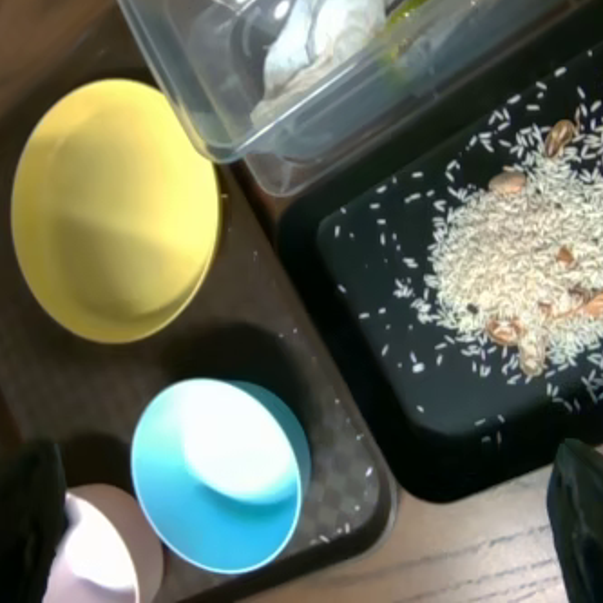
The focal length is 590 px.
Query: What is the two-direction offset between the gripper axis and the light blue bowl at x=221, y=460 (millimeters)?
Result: 55 mm left and 214 mm down.
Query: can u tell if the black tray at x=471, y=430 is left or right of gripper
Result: Right.
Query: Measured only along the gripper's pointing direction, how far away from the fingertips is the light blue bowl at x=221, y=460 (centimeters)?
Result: 24.4 cm.
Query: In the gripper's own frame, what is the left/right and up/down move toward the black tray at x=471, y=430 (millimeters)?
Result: 99 mm right and 152 mm down.
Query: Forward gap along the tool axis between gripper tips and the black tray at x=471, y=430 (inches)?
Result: 7.9 in.
